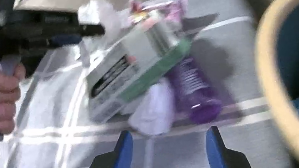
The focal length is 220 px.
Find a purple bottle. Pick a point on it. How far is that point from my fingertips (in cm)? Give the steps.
Where the fingertips would meet: pixel (173, 141), depth ≈ 12.9 cm
Purple bottle: pixel (197, 88), depth ≈ 18.8 cm
Forward = object depth − fingertip depth = 18.8 − 12.9 = 5.9 cm
Right of the fingertips ≈ 2.1 cm
Down from the fingertips ≈ -3.0 cm
Straight-line distance = √(forward² + right² + down²) = √(5.9² + 2.1² + (-3.0)²) = 6.9 cm
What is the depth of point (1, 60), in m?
0.169
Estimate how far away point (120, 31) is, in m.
0.288
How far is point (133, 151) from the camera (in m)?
0.211
